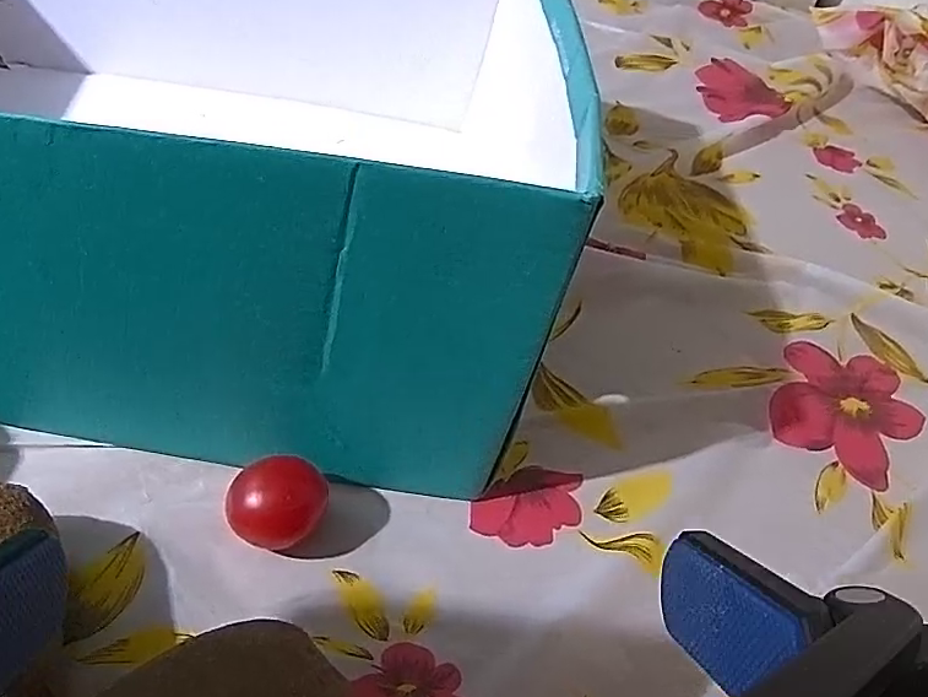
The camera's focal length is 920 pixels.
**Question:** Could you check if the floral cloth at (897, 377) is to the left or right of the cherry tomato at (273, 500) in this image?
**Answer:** Right

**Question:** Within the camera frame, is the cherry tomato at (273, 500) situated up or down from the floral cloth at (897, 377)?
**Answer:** Down

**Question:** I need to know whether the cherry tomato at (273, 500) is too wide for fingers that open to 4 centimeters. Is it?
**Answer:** No

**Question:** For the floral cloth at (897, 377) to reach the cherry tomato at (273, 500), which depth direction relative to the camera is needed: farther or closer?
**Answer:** Closer

